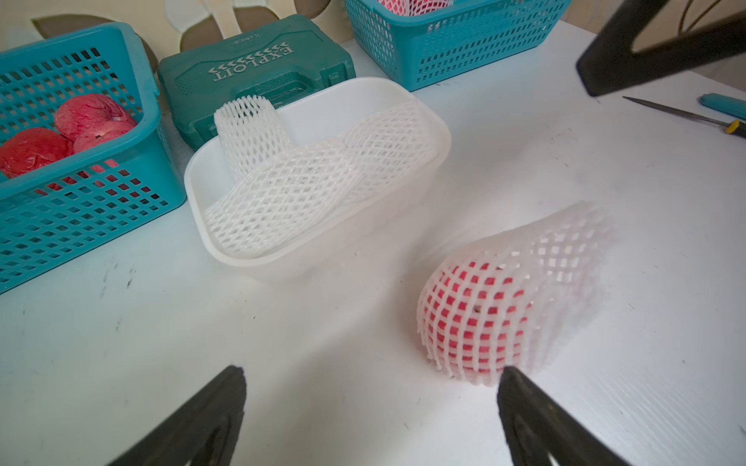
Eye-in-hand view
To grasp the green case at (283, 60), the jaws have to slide left.
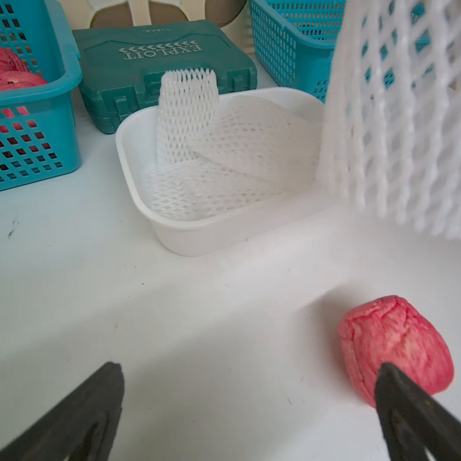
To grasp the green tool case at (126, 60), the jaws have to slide left.
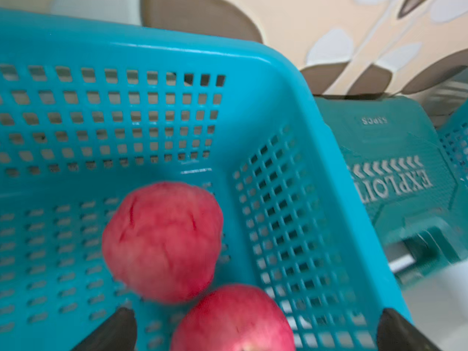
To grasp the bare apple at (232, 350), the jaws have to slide left.
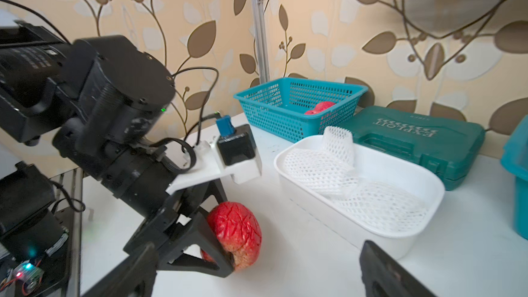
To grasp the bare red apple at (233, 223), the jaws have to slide left.
